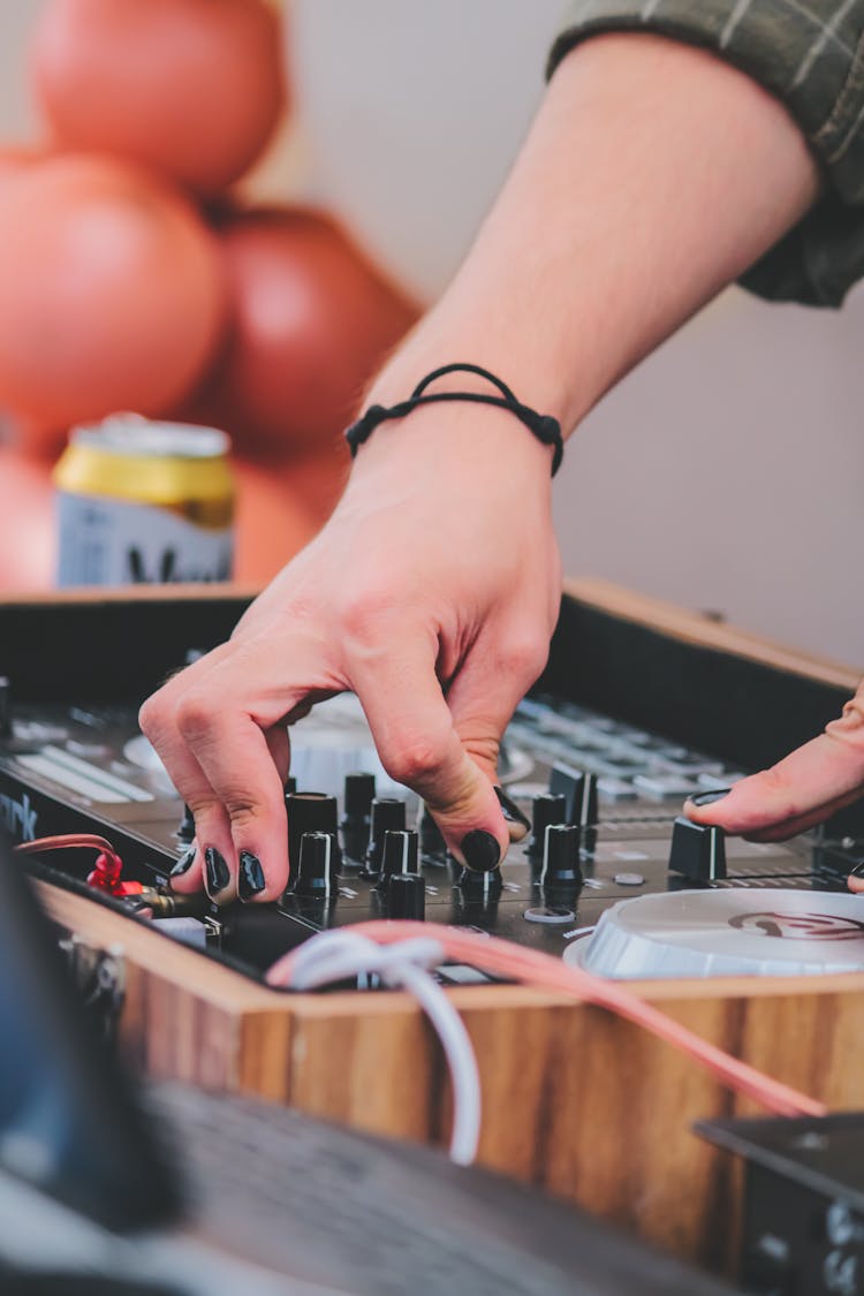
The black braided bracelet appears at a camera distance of 80.7 centimeters.
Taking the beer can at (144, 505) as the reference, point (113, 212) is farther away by 33.0 centimeters.
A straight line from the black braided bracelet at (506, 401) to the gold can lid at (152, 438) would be 39.3 centimeters long.
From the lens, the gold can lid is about 117.6 centimeters away.
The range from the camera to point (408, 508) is 77.8 centimeters.
